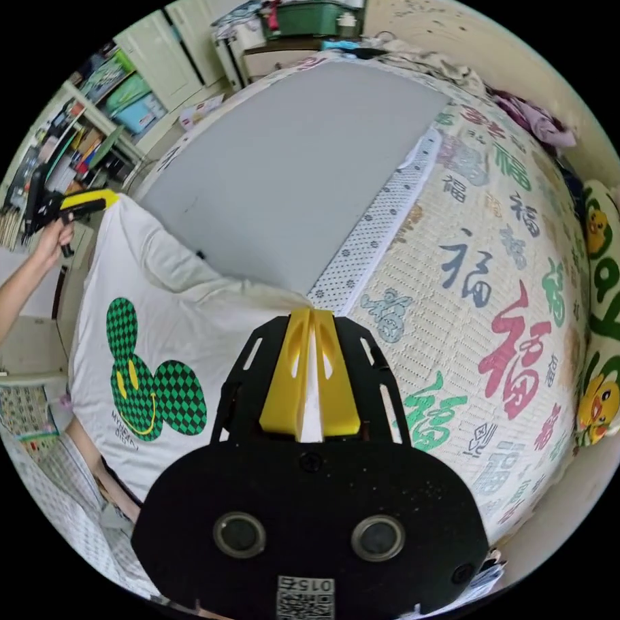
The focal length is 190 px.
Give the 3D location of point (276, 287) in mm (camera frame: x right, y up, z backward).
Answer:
(-44, 30, -252)

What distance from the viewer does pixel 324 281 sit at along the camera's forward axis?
252mm

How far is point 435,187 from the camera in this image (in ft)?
0.85

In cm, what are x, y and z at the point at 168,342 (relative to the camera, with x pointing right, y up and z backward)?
(-22.9, -5.0, -26.0)

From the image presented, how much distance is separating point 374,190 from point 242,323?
0.28 m

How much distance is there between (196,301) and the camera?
10.23 inches

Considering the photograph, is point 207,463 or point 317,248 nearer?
point 207,463

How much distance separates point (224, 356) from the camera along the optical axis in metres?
0.25

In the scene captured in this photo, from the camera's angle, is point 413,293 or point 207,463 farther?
point 413,293

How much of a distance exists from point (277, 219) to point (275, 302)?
0.13 m

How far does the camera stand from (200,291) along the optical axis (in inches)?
10.25

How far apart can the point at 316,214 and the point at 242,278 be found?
0.458 ft

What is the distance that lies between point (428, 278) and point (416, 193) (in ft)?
0.50

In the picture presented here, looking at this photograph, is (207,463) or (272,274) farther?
(272,274)

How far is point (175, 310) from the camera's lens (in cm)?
26.3

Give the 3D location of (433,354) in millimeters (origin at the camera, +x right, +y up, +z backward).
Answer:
(172, -60, -229)

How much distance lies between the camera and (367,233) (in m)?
0.25

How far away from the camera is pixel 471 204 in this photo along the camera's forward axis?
24.9 cm

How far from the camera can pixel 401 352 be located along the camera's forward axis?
23.5cm

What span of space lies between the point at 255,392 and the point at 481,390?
337mm

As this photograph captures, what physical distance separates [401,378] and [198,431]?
31.9cm
